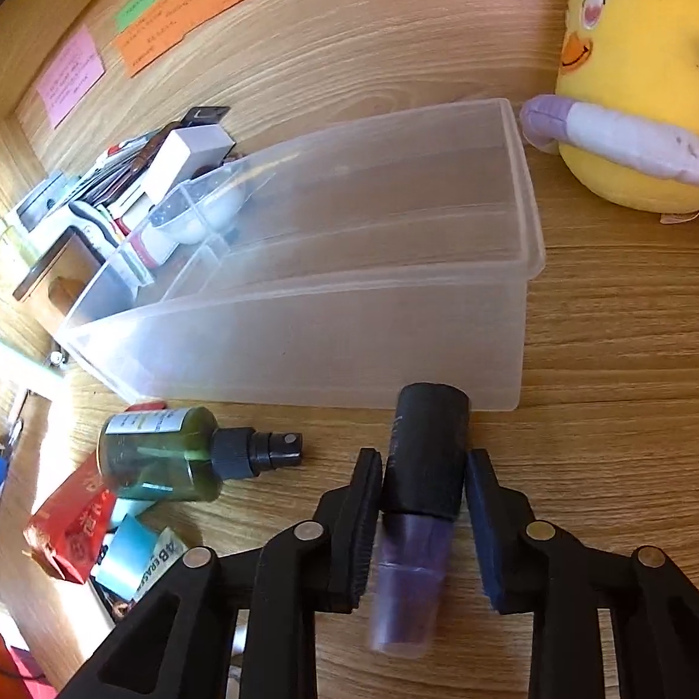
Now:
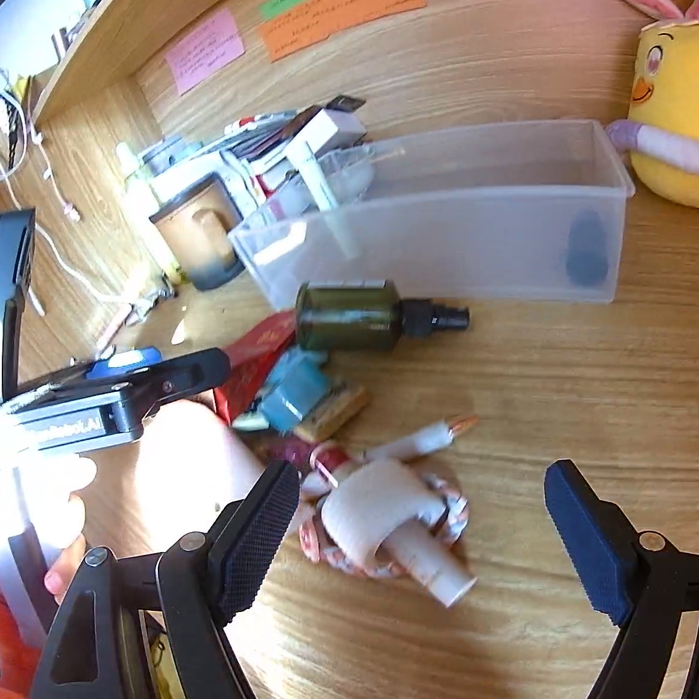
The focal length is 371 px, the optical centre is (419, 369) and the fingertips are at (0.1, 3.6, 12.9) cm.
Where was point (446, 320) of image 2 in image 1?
[268, 455]
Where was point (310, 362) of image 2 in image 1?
[134, 515]
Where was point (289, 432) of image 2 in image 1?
[132, 601]
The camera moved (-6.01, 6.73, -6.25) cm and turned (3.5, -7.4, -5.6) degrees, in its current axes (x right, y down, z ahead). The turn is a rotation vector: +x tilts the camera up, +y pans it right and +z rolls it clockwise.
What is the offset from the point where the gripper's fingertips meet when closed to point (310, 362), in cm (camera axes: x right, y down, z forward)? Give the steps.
In image 1: (134, 515)
Lens distortion: too large to triangulate
Estimated depth ≈ 18.7 cm
Right of the camera ≈ -5.7 cm
Down from the camera ≈ -0.4 cm
Offset = (right, down, depth) - fingertips = (-5.7, -0.4, 18.7) - (0.1, 3.6, 12.9) = (-5.8, -4.0, 5.8) cm
Would the fingertips close on that exact spot? no
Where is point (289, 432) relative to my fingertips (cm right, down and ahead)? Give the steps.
In image 1: (132, 601)
Lens distortion: too large to triangulate
Estimated depth ≈ 18.4 cm
Right of the camera ≈ -6.8 cm
Down from the camera ≈ 3.3 cm
Offset = (right, down, depth) - fingertips = (-6.8, 3.3, 18.4) - (0.1, 3.6, 12.9) = (-6.9, -0.3, 5.5) cm
Would the fingertips close on that exact spot? no
